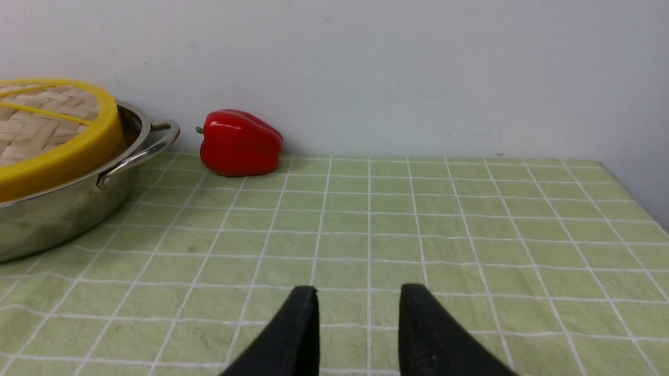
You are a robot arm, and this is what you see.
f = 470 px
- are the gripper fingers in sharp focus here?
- No, they look blurry, while the counter behind them is sharper.
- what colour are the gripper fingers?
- They're black.
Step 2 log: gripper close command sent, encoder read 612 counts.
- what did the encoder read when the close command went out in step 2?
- It read 612 counts.
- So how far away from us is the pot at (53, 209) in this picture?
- 38.7 centimeters
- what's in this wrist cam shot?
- A green tiled countertop against a plain pale wall, with a faceted red pepper-like object at the back, a metal pot holding a yellow-rimmed woven steamer basket on the left, and dark gripper fingers at the bottom.
